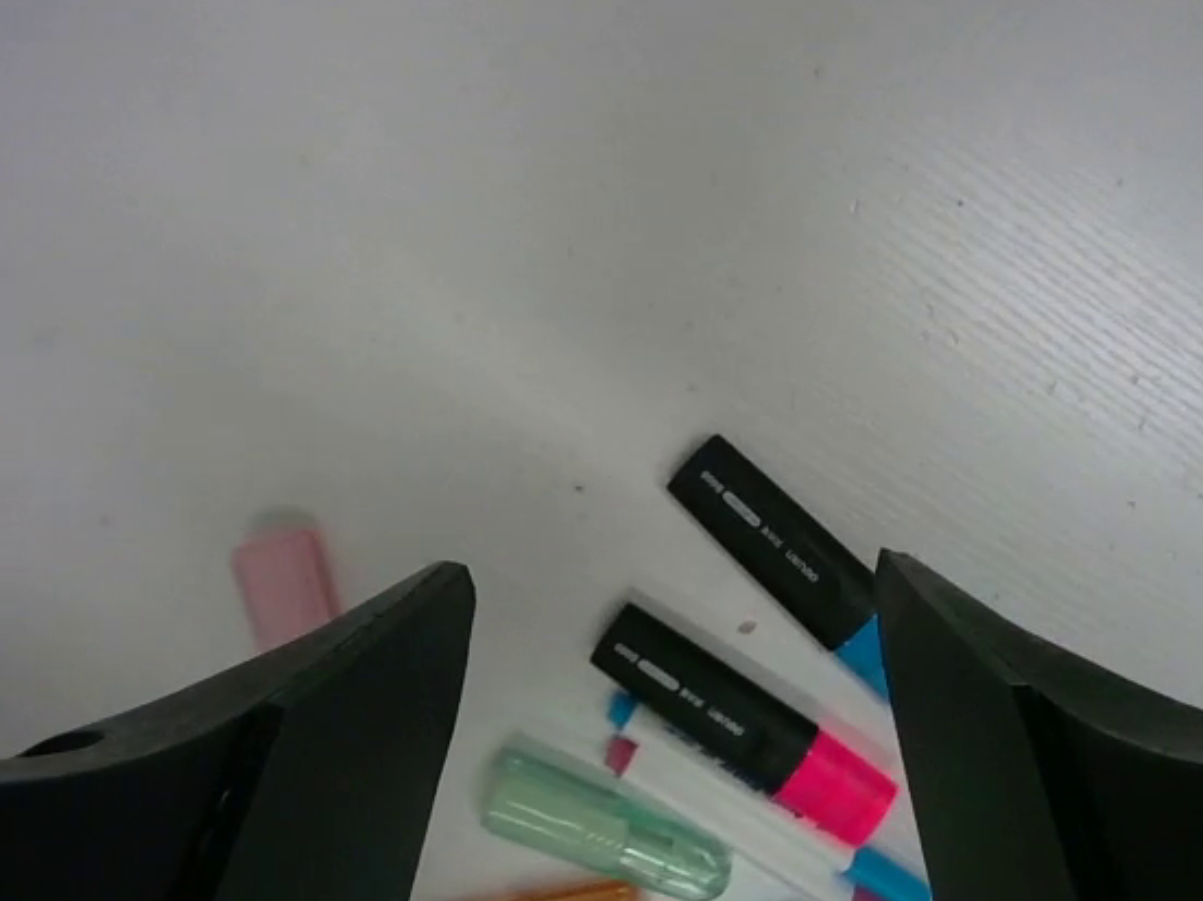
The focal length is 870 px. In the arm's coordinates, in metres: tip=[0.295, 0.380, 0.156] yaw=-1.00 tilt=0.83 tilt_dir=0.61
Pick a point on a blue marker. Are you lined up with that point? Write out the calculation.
Blue marker: at (793, 557)
Where the gripper would land if lowered straight down: (707, 510)
Offset right in the image ≈ 0.026 m
Offset up in the image ≈ -0.015 m
Image right, in the arm's axes = (cos(yaw), sin(yaw)) = (cos(-1.00), sin(-1.00)) = (0.540, -0.841)
Image up, in the arm's axes = (-sin(yaw), cos(yaw)) = (0.841, 0.540)
Move = offset right * image right + offset up * image up = 0.026 * (0.540, -0.841) + (-0.015) * (0.841, 0.540) = (0.001, -0.030) m
Target = tip + move = (0.295, 0.380) + (0.001, -0.030) = (0.296, 0.350) m
Distance to move = sqrt(0.001^2 + (-0.030)^2) = 0.030 m
Lined up (within 0.02 m)? 0.030 >= 0.02, so no
